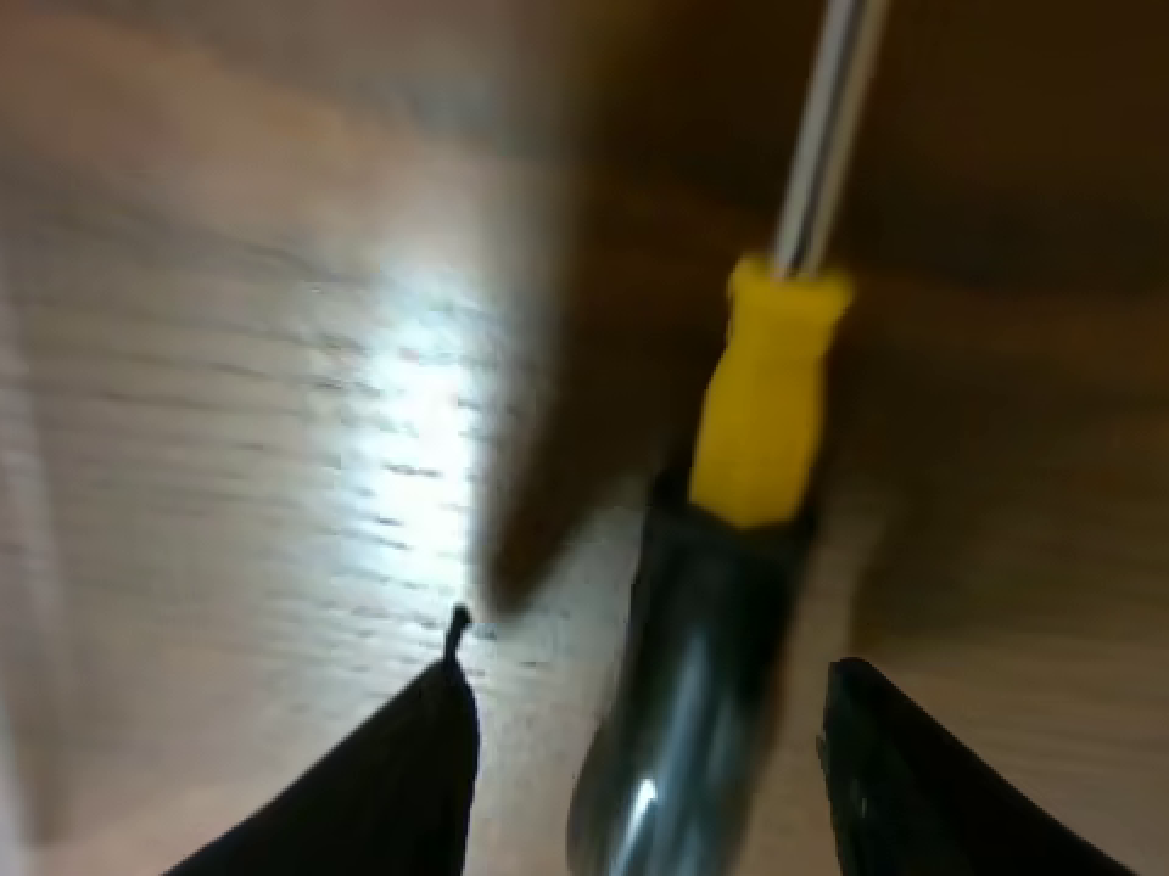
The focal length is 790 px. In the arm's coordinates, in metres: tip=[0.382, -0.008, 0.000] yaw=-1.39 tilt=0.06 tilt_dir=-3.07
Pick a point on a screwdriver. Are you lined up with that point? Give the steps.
Screwdriver: pixel (768, 388)
Spot straight below the gripper: (643, 724)
Error right in the picture ~ 0.012 m
Error up in the picture ~ 0.044 m
Picture right, in the arm's axes = (cos(yaw), sin(yaw)) = (cos(-1.39), sin(-1.39)) = (0.180, -0.984)
Picture up, in the arm's axes = (-sin(yaw), cos(yaw)) = (0.984, 0.180)
Move = error right * picture right + error up * picture up = 0.012 * (0.180, -0.984) + 0.044 * (0.984, 0.180) = (0.045, -0.004) m
New position = tip + move = (0.382, -0.008) + (0.045, -0.004) = (0.427, -0.012) m
Length of the move = sqrt(0.045**2 + (-0.004)**2) = 0.045 m
Lined up (within 0.02 m)? 0.045 >= 0.02, so no
